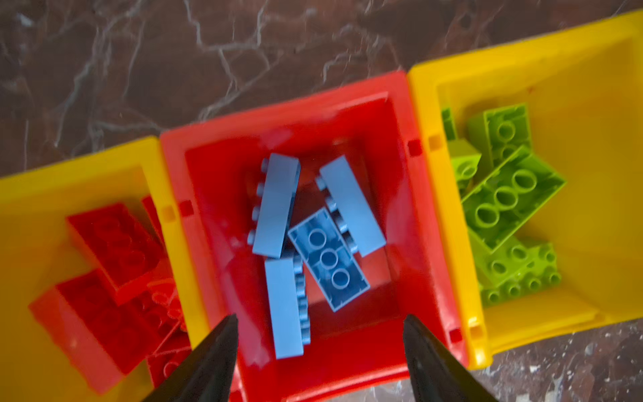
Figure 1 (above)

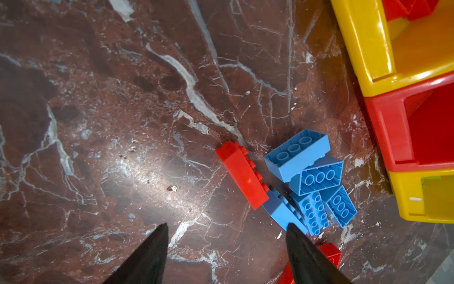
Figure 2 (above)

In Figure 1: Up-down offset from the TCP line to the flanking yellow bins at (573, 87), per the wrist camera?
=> Up by 8.4 centimeters
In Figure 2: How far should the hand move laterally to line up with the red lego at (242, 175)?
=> Right by 1.6 centimeters
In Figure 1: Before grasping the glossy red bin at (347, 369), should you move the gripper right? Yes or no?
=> Yes
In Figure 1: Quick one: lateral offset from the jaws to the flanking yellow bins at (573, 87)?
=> Right by 15.6 centimeters
